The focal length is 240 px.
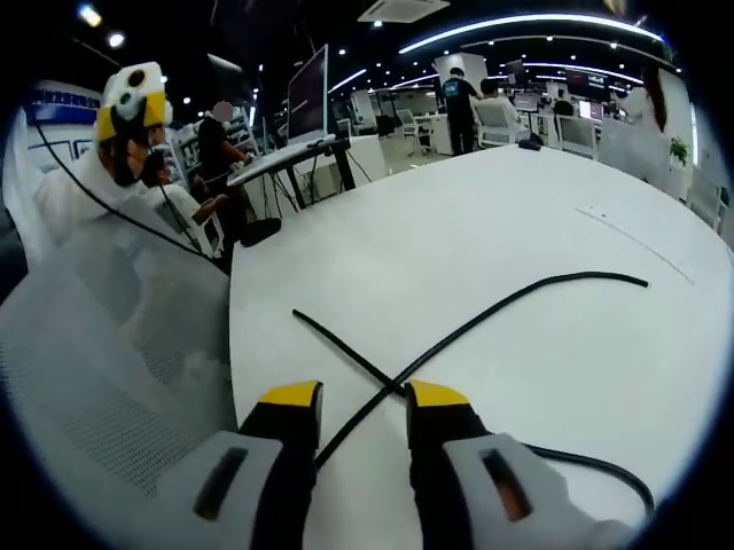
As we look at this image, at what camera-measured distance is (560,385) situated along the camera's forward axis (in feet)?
0.414

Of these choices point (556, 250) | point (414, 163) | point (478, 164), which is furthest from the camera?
point (414, 163)

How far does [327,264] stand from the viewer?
33.8cm

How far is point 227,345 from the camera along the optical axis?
27.5 cm

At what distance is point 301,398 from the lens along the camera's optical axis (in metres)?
0.092

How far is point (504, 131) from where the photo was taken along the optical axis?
1902 millimetres

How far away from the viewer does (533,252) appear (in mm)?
250

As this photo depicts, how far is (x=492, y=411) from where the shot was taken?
13.5 centimetres

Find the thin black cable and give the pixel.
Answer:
(514, 298)

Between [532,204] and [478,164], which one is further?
[478,164]

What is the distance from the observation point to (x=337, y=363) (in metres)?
0.204

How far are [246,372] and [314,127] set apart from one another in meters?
0.552

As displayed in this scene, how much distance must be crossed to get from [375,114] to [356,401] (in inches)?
244.85

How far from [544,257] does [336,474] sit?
0.311 meters

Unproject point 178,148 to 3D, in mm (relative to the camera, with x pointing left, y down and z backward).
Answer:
(3276, -2231, -2798)

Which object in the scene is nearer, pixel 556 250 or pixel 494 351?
pixel 494 351

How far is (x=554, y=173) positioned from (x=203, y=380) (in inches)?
32.33

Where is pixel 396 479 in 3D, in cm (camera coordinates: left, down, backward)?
(-1.9, 13.2, -11.5)
